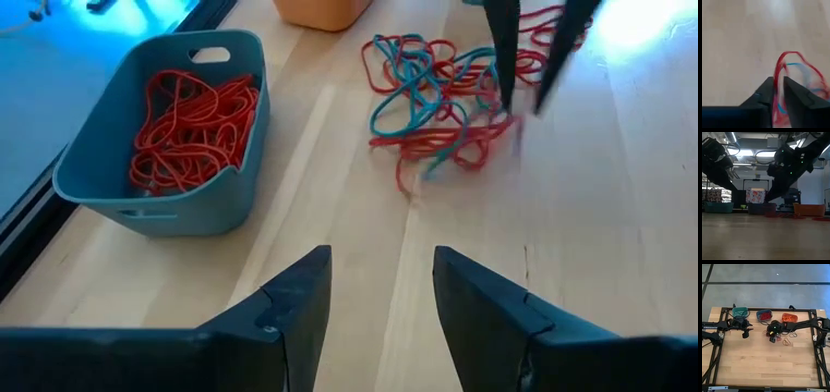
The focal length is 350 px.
Tell me how much farther the gripper must advance to line up with the slate blue basket at 202,217. Answer in cm.
9.5 cm.
Sideways, where's the slate blue basket at 202,217 compared to the fingertips, in cm?
9.9 cm left.
